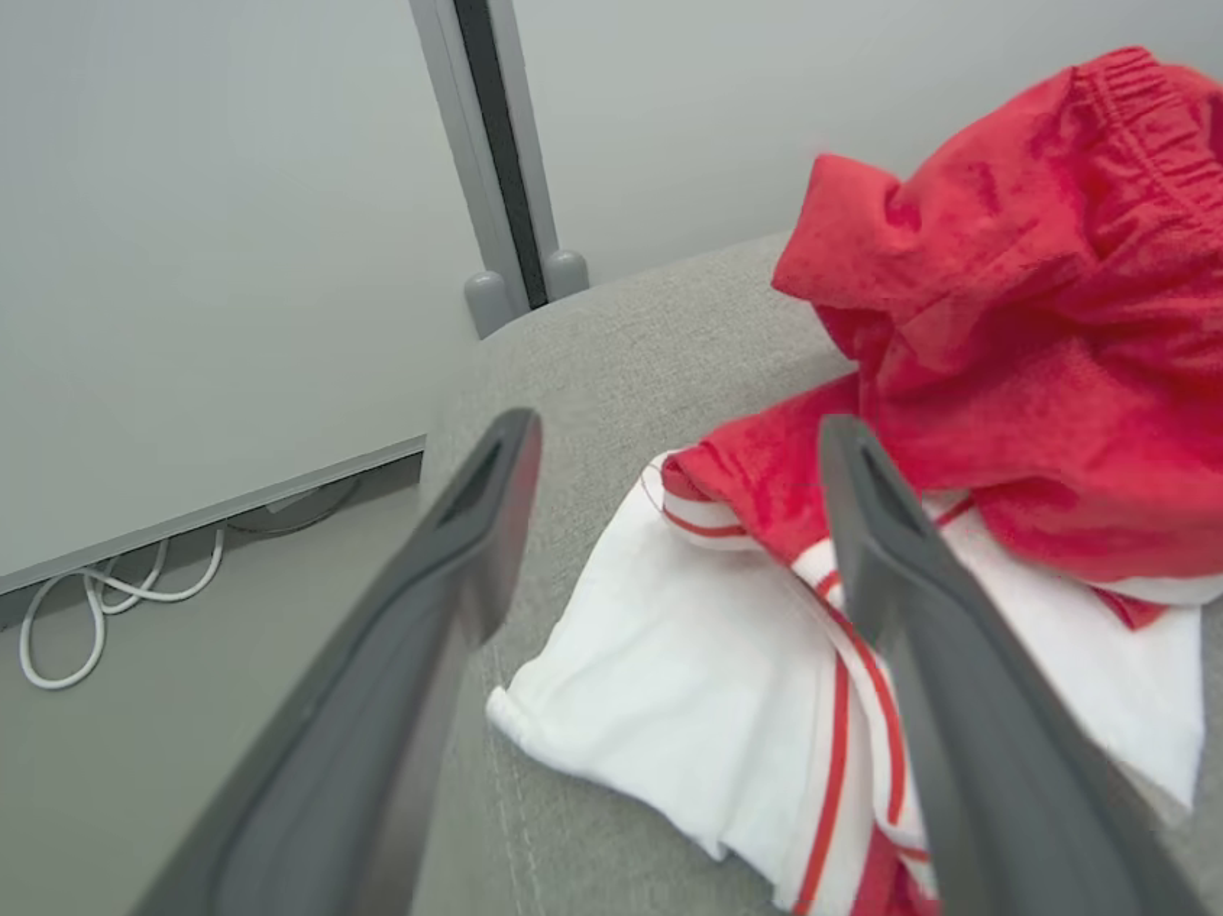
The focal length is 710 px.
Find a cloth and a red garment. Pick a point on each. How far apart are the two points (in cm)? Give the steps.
Cloth: at (699, 696), depth ≈ 20.3 cm
Red garment: at (1073, 291), depth ≈ 17.9 cm
Gap in the image plane ≈ 14.8 cm
Depth gap = 20.3 - 17.9 = 2.4 cm
Distance = √(gap in the image plane² + depth gap²) = √(14.8² + 2.4²) = 15.0 cm
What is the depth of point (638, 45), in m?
0.605
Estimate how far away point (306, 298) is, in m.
0.614
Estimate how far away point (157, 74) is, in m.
0.482
